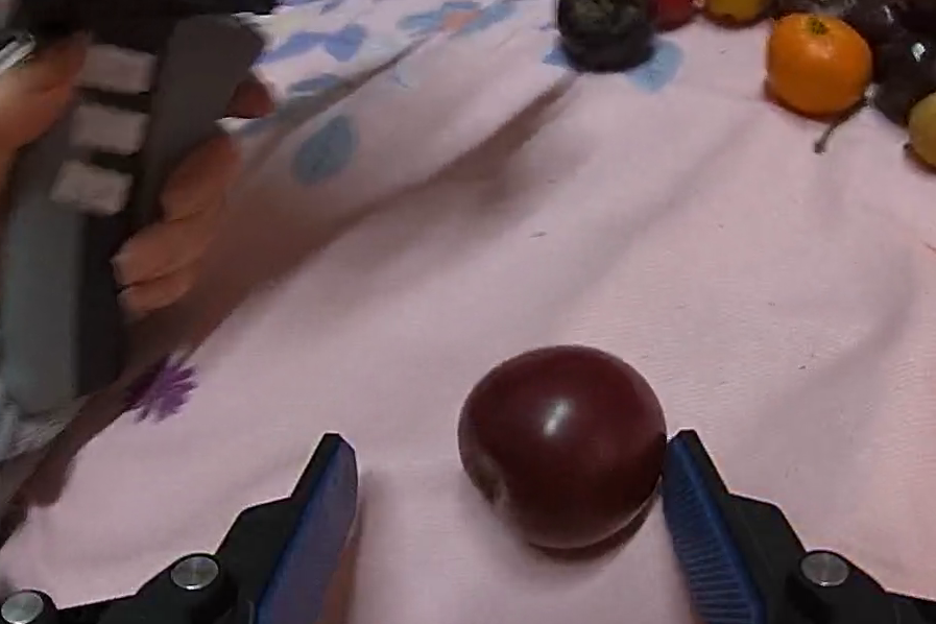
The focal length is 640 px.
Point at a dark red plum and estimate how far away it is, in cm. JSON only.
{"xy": [562, 445], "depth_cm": 10.5}
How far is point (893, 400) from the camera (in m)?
0.119
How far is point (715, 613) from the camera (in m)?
0.084
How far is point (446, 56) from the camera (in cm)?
27.6
